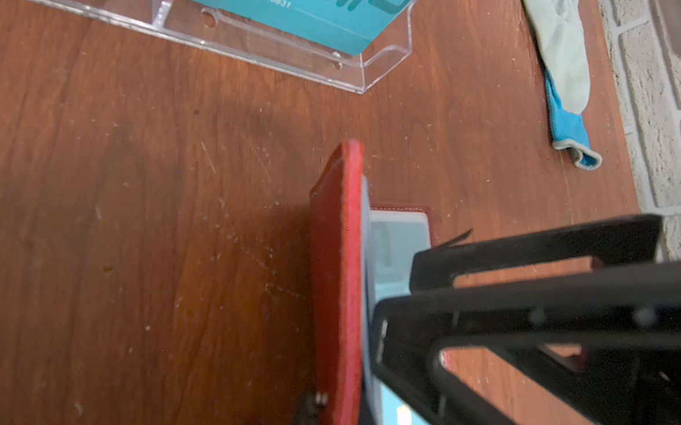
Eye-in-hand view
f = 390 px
distance camera to pixel (23, 408) (millimeters):
93
greater camera distance (pixel (61, 34), pixel (545, 185)):
pixel (545, 185)
distance camera to pixel (294, 93) (millimeters):
162
camera depth of pixel (222, 31) (millimeters):
140
